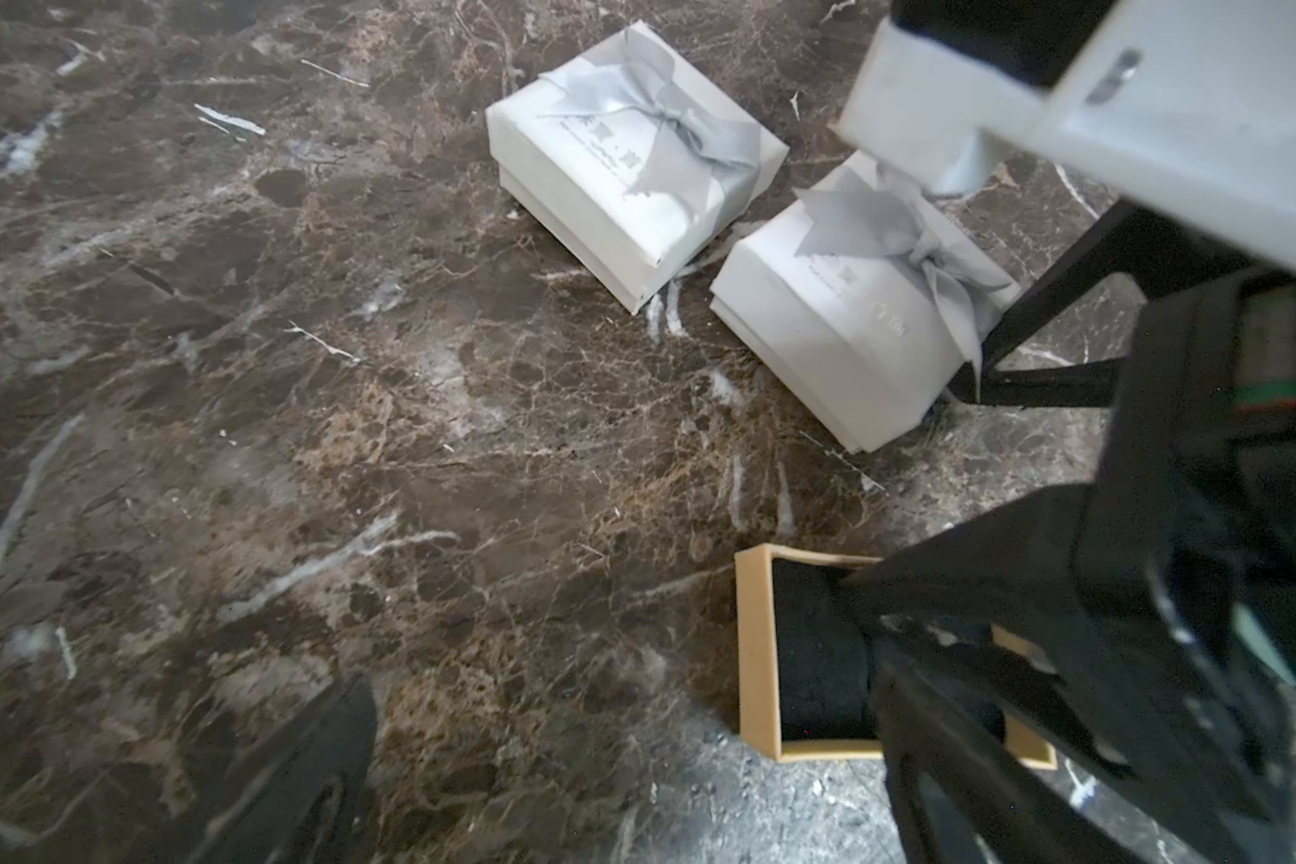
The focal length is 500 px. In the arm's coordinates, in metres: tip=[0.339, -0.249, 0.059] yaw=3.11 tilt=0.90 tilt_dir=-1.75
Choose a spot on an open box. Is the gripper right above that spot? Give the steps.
Open box: at (757, 651)
Spot straight below the gripper: (592, 682)
Offset right in the image: about 0.043 m
Offset up in the image: about 0.007 m
Image right, in the arm's axes = (cos(yaw), sin(yaw)) = (cos(3.11), sin(3.11)) = (-1.000, 0.032)
Image up, in the arm's axes = (-sin(yaw), cos(yaw)) = (-0.032, -1.000)
Move = offset right * image right + offset up * image up = 0.043 * (-1.000, 0.032) + 0.007 * (-0.032, -1.000) = (-0.043, -0.006) m
Target = tip + move = (0.339, -0.249) + (-0.043, -0.006) = (0.296, -0.255) m
Distance to move = sqrt((-0.043)^2 + (-0.006)^2) = 0.043 m
Lined up (within 0.02 m)? 0.043 >= 0.02, so no
